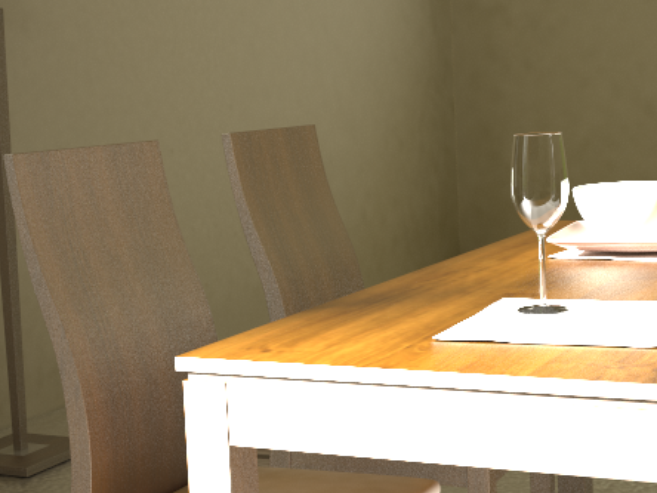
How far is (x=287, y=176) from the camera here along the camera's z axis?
102 inches

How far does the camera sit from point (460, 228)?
792cm

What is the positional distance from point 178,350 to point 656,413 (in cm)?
100

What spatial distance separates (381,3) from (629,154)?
5.53ft

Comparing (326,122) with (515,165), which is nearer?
(515,165)

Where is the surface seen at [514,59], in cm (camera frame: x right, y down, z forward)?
(109, -110, 762)

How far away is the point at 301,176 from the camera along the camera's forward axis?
8.69 feet

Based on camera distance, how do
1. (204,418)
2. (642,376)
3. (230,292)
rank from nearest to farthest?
1. (642,376)
2. (204,418)
3. (230,292)

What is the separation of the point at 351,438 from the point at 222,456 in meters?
0.17

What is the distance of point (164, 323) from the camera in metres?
2.11

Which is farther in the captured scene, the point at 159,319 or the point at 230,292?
the point at 230,292

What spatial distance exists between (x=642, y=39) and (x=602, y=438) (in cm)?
625

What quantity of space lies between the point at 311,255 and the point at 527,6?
5.30m

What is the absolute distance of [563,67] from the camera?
295 inches

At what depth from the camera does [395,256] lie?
715 cm

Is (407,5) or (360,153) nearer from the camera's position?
(360,153)

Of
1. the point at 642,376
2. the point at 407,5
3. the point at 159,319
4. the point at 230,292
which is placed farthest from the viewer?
the point at 407,5

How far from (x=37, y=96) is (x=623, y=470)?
3604 millimetres

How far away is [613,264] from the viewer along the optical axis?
6.90 feet

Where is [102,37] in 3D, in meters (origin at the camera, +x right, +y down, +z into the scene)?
(-0.83, -0.77, 4.90)

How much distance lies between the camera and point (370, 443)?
145cm

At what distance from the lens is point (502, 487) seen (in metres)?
3.54

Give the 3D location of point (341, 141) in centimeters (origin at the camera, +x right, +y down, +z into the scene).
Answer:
(7, -53, 656)
